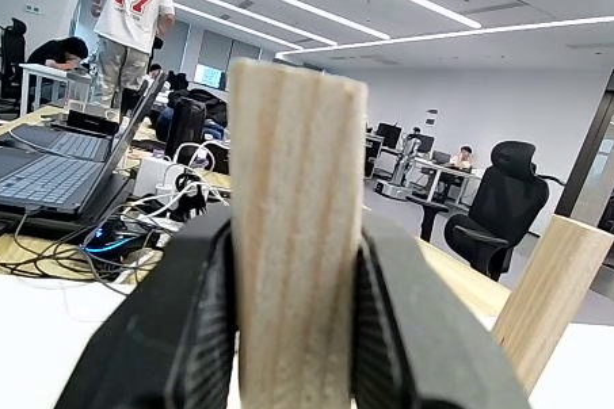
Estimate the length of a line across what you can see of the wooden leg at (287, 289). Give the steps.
Actual span ~ 2.1 cm
Edge pixels: (237, 289), (351, 289)
Span in pixels = 351 - 237 = 114 px
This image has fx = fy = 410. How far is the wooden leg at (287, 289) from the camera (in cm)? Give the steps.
Depth = focal length * actual span / span in pixels = 410 * 2.1 / 114 = 7.6 cm
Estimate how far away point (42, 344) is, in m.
0.365
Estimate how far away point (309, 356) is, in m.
0.078
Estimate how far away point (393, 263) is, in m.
0.071
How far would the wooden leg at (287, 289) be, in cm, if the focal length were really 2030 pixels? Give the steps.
Depth = focal length * actual span / span in pixels = 2030 * 2.1 / 114 = 37.4 cm
